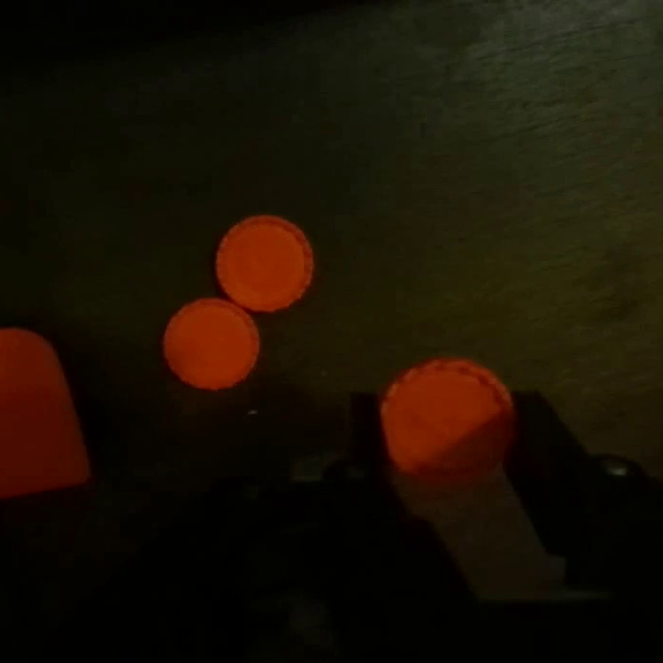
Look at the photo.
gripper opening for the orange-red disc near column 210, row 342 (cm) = 3
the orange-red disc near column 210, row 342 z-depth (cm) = 23
